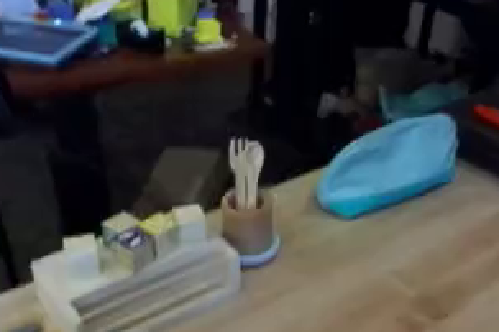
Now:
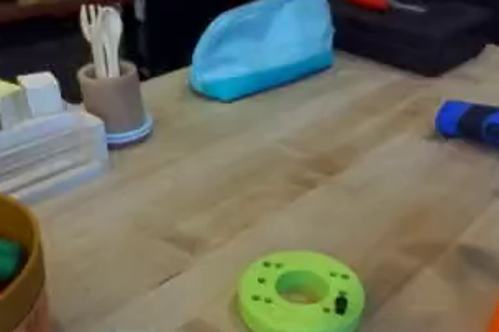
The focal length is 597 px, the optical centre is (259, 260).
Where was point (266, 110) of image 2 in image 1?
[384, 233]
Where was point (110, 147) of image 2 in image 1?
[242, 269]
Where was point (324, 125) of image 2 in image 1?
[437, 256]
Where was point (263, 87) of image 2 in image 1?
[383, 206]
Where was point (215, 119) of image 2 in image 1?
[336, 239]
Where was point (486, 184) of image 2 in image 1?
out of view
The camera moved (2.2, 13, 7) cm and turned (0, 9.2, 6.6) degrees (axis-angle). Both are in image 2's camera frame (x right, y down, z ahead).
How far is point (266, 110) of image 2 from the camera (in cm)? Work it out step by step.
Same point in image 1: (384, 233)
Lens distortion: small
Without the rotation = (384, 233) rotated by (0, -9.2, -6.6) degrees = (283, 225)
Disparity in y = 225 - 110 = 115 px
Pixels from centre = 225 - 260 = -35 px
Depth = (focal length · move down - pixels from centre · move ahead) / disparity = (597 · 13 - (-35) · 7) / 115 = (7761 - (-245)) / 115 = 8006 / 115 = 69.6 cm
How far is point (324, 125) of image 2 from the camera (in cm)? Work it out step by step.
Same point in image 1: (437, 256)
Lens distortion: small
Without the rotation = (437, 256) rotated by (0, -9.2, -6.6) degrees = (335, 242)
Disparity in y = 242 - 125 = 117 px
Pixels from centre = 242 - 260 = -18 px
Depth = (focal length · move down - pixels from centre · move ahead) / disparity = (597 · 13 - (-18) · 7) / 117 = (7761 - (-126)) / 117 = 7887 / 117 = 67.4 cm
